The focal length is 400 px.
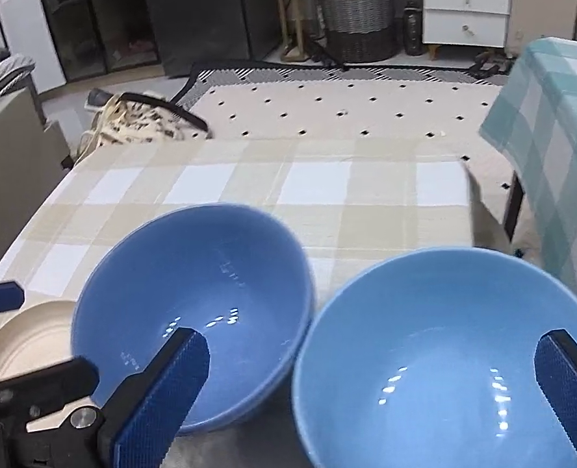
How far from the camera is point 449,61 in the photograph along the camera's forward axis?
142.8 cm

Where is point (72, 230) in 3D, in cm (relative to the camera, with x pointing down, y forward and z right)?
(-0.3, 46.2, -28.3)

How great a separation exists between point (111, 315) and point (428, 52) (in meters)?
1.68

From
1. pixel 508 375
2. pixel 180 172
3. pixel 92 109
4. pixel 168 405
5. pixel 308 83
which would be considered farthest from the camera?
pixel 92 109

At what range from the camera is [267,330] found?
273 mm

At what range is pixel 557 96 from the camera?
0.35 metres

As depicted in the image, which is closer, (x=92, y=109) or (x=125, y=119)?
(x=125, y=119)

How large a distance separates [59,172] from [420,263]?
2.443ft

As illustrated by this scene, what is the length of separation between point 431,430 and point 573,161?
295 millimetres

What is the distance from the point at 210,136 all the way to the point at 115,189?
804mm

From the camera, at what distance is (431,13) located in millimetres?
1297

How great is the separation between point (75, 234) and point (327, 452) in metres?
0.42

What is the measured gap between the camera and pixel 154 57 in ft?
5.97

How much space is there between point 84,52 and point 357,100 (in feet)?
5.34

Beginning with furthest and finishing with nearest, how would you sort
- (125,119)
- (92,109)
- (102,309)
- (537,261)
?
(92,109), (125,119), (537,261), (102,309)

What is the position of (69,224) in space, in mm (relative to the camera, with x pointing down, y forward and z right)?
(-10, 474, -296)

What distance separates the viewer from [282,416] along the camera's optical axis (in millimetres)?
257

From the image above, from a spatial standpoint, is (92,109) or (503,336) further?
(92,109)

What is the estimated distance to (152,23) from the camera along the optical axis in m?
1.60

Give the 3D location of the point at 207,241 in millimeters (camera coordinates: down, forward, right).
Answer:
(5, 294, -61)

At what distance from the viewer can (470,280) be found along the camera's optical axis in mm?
222

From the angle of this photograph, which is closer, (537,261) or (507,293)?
(507,293)

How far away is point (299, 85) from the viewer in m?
1.45
